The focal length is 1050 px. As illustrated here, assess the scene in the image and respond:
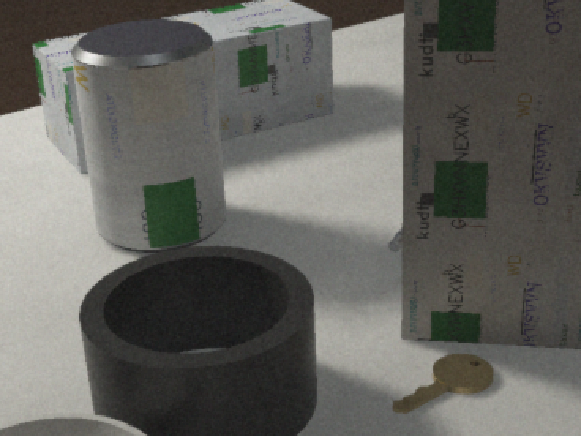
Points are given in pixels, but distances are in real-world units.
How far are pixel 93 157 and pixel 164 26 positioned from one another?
0.080 metres

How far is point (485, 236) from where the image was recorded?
0.450 m

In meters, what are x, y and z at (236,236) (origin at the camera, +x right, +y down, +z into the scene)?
(-0.030, 0.010, 0.580)

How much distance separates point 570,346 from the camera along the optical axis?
46.8 cm

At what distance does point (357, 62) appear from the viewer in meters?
0.840

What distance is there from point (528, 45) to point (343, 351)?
157 millimetres

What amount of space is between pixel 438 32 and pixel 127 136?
18.6 cm

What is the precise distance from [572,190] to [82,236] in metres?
0.279

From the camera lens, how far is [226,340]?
47.7 centimetres

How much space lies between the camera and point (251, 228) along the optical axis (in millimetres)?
587

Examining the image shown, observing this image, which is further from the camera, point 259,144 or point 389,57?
point 389,57

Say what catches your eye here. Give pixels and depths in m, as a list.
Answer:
- can [150,133]: 0.531 m
- key [450,379]: 0.446 m

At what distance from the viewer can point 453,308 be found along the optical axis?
46.8 centimetres

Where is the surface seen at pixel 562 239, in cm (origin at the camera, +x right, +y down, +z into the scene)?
(11.4, 0.9, 44.5)

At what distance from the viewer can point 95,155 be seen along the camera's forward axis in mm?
549

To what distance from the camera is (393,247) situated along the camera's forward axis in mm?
549
